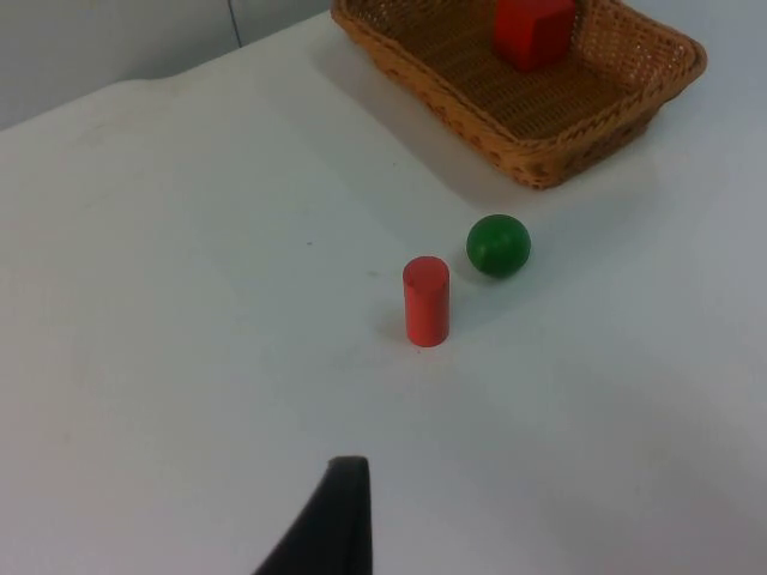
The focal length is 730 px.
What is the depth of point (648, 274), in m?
0.521
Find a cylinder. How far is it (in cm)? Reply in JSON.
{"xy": [426, 302], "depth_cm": 46.1}
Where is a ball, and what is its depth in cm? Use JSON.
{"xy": [497, 244], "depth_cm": 50.6}
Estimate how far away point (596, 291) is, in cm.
51.5
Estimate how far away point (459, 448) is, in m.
0.445
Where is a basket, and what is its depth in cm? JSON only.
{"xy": [539, 156], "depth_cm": 52.1}
